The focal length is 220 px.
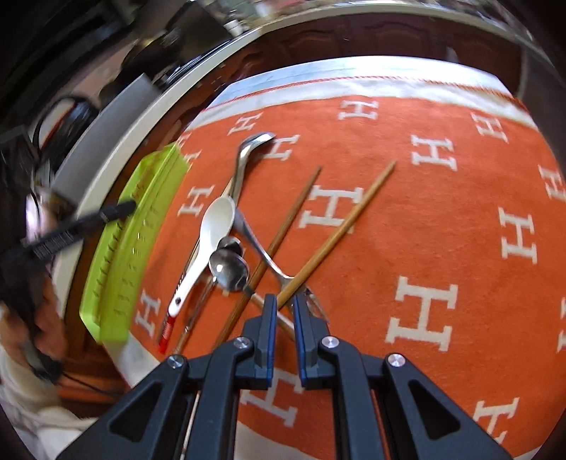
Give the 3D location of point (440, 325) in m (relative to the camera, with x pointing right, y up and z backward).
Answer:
(0.102, -0.053, -0.106)

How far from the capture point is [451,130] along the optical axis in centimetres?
15.6

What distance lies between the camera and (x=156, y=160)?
1.023 feet

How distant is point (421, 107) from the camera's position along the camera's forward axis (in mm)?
183

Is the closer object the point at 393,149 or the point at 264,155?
the point at 393,149

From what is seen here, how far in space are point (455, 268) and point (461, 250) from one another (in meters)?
0.01

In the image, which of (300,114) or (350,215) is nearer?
(350,215)

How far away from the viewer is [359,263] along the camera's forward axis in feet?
0.48

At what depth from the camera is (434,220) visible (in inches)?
5.32

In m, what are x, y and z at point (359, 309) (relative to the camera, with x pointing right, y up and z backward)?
(0.050, -0.044, -0.134)

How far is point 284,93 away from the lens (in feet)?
0.98

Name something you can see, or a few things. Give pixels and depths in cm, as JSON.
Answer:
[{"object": "white spoon", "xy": [212, 230], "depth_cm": 20.4}]

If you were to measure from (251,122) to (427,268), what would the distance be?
0.986 feet

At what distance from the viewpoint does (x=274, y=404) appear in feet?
0.40

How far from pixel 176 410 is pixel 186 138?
0.45 m

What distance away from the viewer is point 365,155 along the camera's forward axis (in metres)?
0.18

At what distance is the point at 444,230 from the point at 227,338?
0.621 ft
